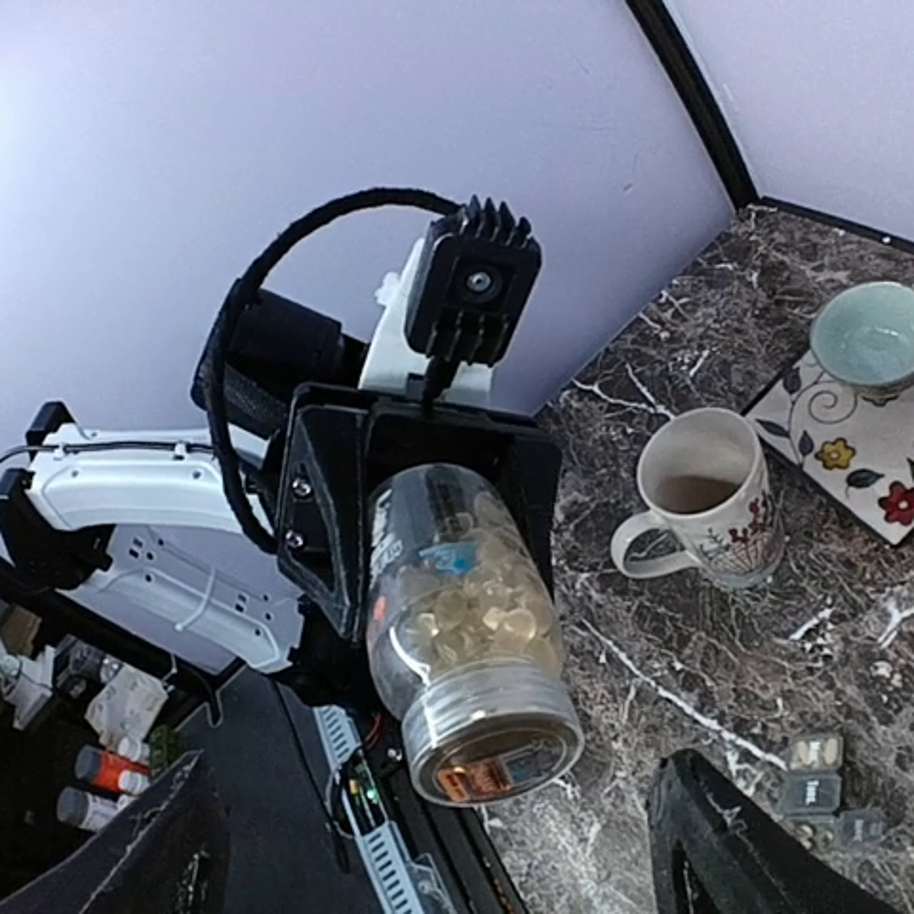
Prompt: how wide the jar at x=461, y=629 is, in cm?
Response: 4.6 centimetres.

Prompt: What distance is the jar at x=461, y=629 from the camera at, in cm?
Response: 14.7 centimetres.

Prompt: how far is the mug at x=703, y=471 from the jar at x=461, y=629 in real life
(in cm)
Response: 38.6 centimetres.

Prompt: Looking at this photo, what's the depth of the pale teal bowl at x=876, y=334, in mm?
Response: 480 millimetres.

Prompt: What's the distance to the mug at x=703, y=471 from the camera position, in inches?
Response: 18.7 inches.

